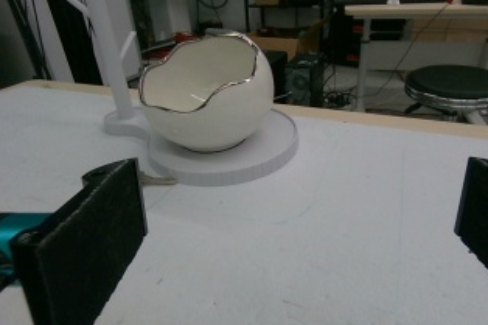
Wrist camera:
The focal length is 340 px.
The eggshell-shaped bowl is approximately 126 millimeters in width.
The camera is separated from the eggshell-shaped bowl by 385 millimeters.
